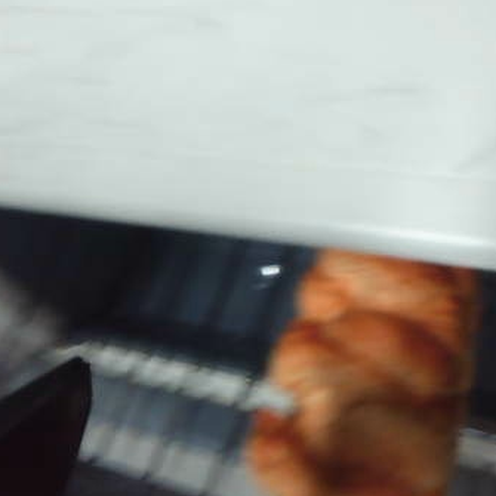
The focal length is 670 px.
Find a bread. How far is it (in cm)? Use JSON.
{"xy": [369, 384], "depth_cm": 17.4}
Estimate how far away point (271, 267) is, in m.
0.343
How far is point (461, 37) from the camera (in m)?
0.124
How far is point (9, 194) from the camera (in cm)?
13.6
